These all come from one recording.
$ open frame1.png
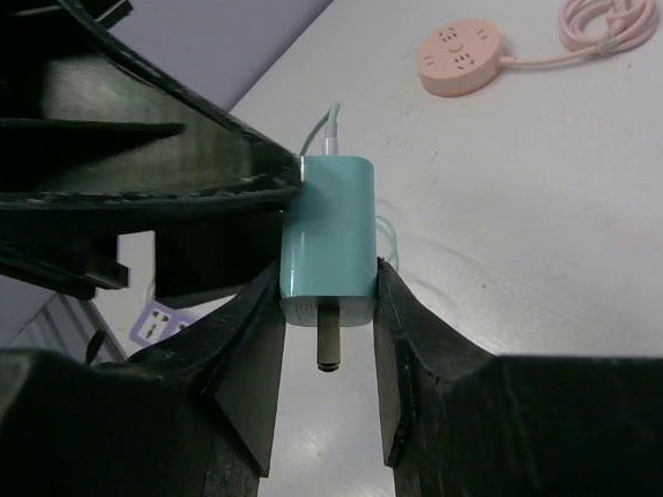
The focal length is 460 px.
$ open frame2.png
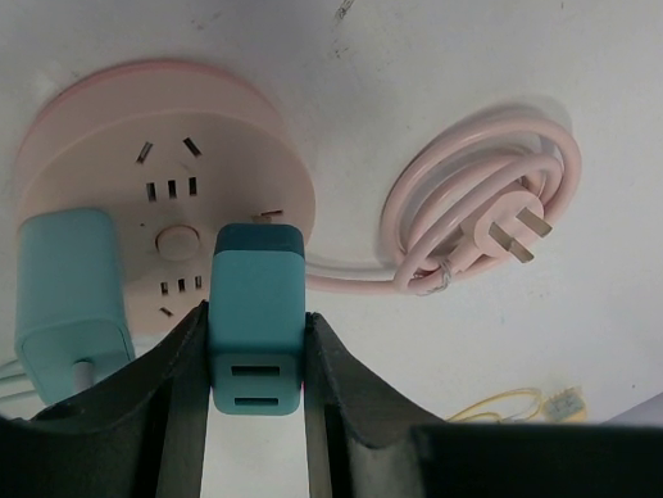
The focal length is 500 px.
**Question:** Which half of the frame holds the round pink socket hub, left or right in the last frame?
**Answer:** Left

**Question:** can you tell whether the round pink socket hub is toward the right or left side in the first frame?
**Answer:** Right

